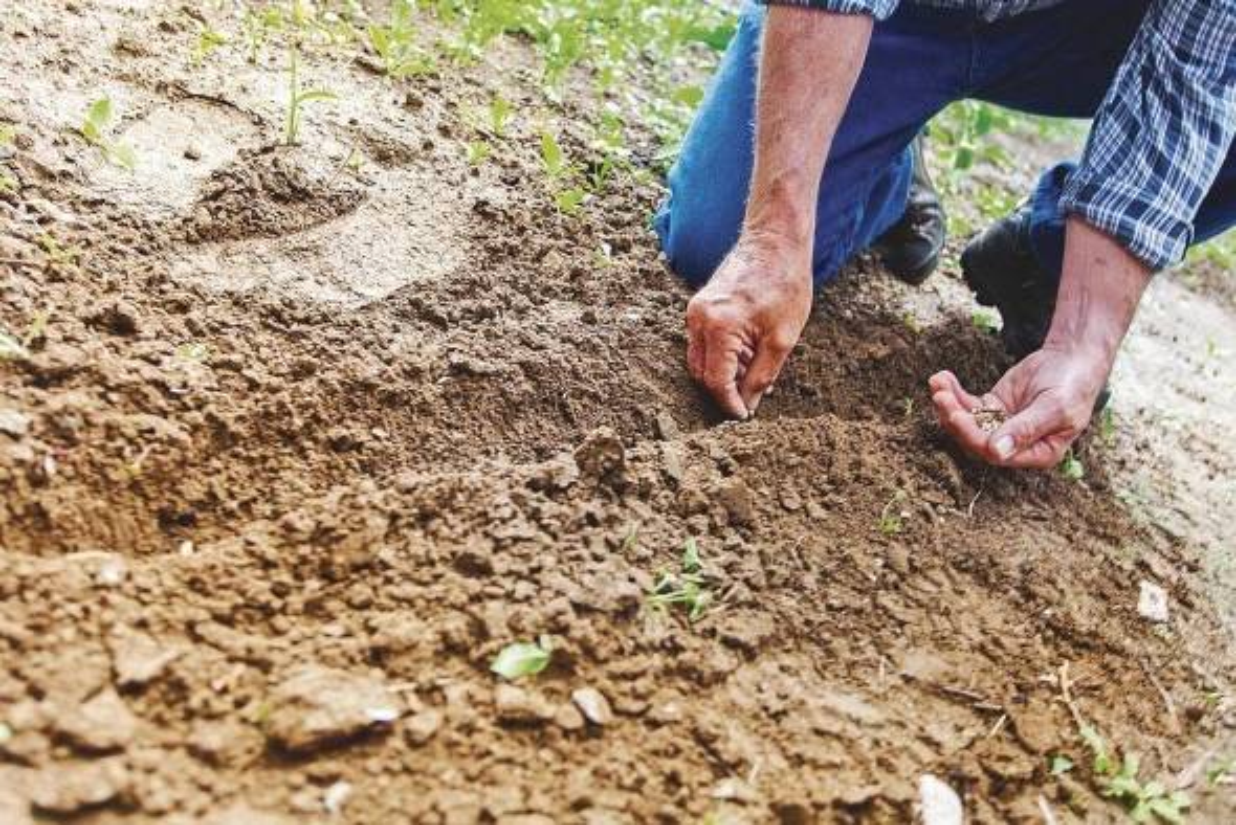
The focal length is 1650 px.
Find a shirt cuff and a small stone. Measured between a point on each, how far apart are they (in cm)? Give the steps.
Shirt cuff: at (1128, 218), depth ≈ 146.2 cm
Small stone: at (327, 708), depth ≈ 105.2 cm
Gap across the image ≈ 73.2 cm
Depth gap = 146.2 − 105.2 = 41.0 cm
Distance = √(gap across the image² + depth gap²) = √(73.2² + 41.0²) = 83.9 cm
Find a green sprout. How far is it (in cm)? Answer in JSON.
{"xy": [298, 97], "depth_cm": 152.9}
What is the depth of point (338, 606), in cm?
112.5
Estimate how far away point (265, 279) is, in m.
1.372
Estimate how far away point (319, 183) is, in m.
1.499
